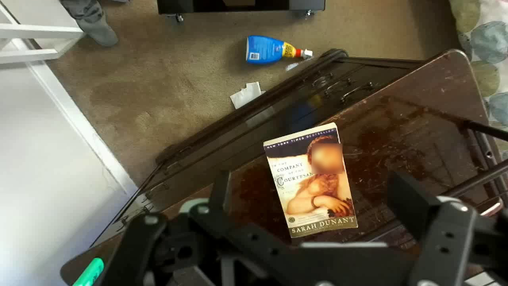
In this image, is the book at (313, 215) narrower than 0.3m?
Yes
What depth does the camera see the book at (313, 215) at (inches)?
23.2in
